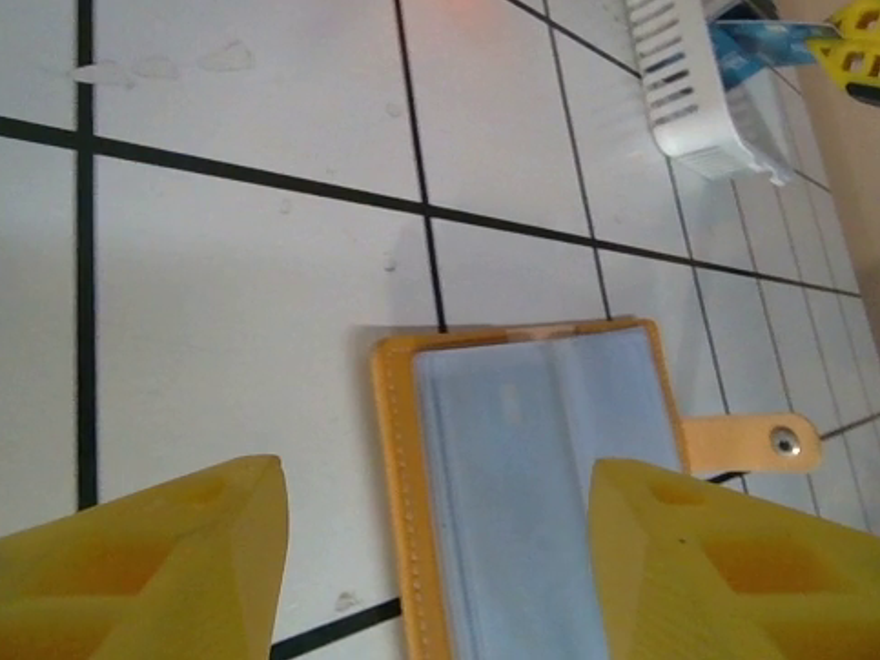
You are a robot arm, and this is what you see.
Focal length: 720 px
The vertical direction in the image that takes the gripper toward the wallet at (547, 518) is down.
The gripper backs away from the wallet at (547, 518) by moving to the left.
